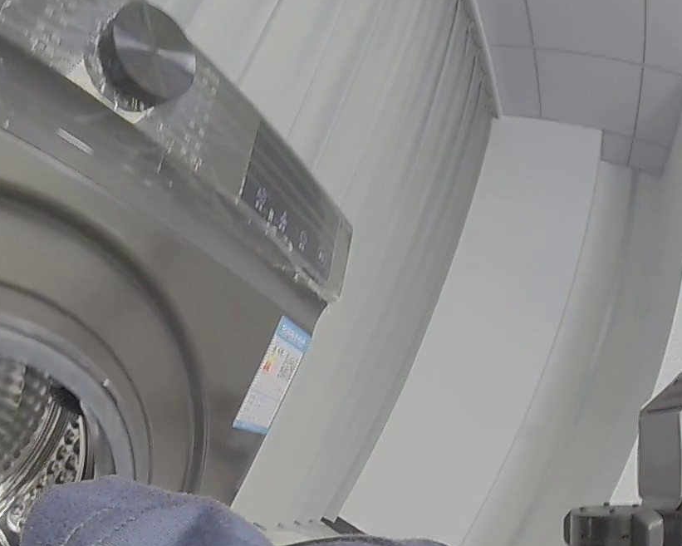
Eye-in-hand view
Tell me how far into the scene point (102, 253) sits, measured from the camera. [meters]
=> 0.237 meters.
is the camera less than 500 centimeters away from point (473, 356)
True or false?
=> True.
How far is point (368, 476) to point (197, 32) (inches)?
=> 90.6 inches.
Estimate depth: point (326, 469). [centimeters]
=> 205.8 centimeters.
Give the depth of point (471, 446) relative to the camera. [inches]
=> 92.8 inches.
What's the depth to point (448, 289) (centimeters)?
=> 269.5 centimeters.
